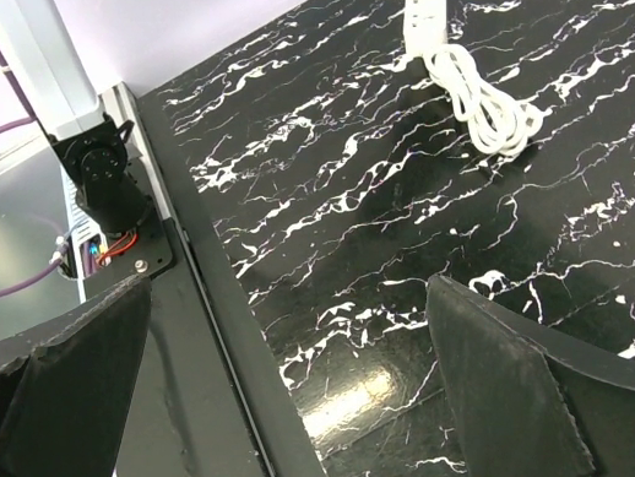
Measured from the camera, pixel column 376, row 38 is 62.6 cm away.
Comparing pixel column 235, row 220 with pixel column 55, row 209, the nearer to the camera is pixel column 235, row 220.
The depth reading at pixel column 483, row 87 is 46.8 cm.
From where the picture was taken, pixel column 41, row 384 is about 8.3 cm away.
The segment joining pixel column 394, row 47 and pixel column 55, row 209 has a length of 49.3 cm.
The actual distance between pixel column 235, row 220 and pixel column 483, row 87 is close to 28.6 cm.
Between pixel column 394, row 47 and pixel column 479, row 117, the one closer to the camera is pixel column 479, row 117.
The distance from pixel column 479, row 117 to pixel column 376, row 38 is 23.0 cm.
